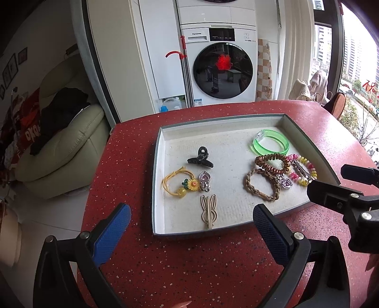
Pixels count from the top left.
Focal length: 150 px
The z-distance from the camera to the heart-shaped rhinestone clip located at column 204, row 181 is 8.6 inches.
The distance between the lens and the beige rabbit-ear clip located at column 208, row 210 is 7.5 inches.
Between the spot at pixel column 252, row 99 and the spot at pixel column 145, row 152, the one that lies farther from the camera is the spot at pixel column 252, row 99.
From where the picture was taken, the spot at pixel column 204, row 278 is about 5.2 inches away.
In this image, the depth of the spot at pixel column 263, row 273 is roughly 4.9 inches.
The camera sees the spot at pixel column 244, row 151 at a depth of 10.2 inches.
